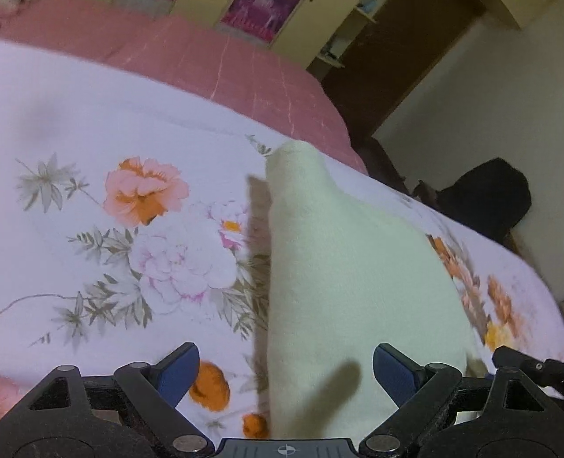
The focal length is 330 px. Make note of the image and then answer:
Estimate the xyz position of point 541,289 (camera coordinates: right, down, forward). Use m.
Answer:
(0.694, 0.139, 0.662)

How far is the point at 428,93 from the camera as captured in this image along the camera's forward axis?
3052 millimetres

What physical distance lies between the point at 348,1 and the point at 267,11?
2.001 ft

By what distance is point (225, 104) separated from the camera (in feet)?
3.36

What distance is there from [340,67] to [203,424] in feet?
10.43

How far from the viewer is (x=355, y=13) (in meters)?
2.45

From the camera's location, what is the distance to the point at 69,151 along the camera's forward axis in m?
0.20

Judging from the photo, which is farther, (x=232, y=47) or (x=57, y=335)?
(x=232, y=47)

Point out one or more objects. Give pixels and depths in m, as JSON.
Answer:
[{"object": "floral bedsheet", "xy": [66, 237], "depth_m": 0.158}]

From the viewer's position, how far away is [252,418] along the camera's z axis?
15.7 centimetres

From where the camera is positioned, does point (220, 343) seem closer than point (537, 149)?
Yes

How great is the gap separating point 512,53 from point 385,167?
1889mm

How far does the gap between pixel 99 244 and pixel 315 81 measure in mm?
1983

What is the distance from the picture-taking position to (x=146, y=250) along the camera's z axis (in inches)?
7.41

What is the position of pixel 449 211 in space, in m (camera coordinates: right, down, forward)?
(1.306, -0.163, 2.331)

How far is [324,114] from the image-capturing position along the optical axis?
149.8cm

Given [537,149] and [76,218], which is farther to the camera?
[537,149]

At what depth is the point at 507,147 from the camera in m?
2.17
